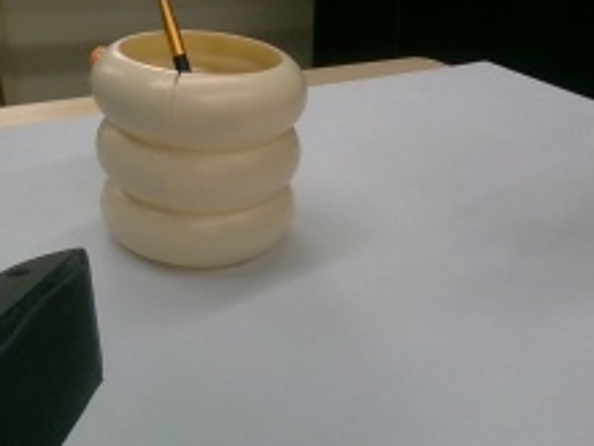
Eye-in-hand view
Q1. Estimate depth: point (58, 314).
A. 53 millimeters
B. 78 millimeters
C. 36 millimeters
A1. B

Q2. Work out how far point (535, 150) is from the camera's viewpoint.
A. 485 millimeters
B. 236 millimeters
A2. A

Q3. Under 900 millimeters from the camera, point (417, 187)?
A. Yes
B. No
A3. A

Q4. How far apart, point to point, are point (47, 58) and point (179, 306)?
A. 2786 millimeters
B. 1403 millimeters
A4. B

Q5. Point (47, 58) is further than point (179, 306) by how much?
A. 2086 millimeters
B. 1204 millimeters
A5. B

